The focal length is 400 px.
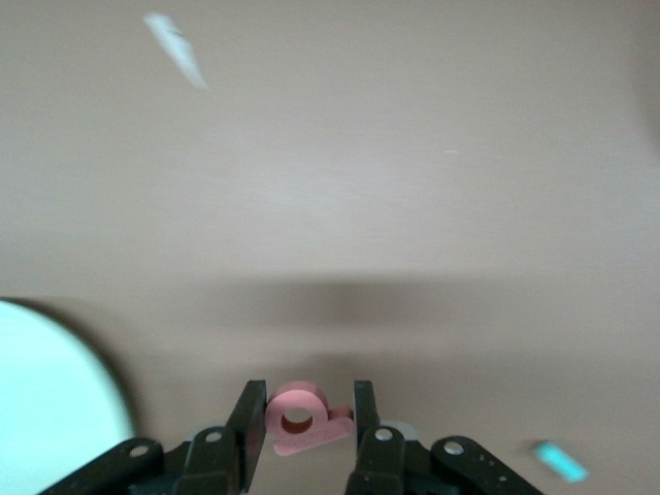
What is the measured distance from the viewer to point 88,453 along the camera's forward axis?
24.8 centimetres

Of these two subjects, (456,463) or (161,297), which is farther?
(161,297)

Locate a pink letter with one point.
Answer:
(303, 417)

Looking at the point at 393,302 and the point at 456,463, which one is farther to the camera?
the point at 393,302

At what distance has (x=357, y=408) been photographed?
135mm

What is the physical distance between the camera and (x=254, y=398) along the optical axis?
144mm

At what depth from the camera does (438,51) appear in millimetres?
250

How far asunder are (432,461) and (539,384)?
18.4cm

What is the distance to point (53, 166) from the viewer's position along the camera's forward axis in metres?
0.25

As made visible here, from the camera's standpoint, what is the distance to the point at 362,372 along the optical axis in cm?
25.5

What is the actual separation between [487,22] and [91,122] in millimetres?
258

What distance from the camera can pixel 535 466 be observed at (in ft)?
0.84

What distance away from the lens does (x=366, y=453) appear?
108mm

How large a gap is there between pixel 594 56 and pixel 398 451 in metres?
0.27

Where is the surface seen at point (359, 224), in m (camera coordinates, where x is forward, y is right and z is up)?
(0.253, 0.017, 0.017)

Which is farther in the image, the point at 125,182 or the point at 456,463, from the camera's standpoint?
the point at 125,182

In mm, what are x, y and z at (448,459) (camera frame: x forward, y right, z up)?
(103, 30, -54)

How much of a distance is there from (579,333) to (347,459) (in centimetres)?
17.0
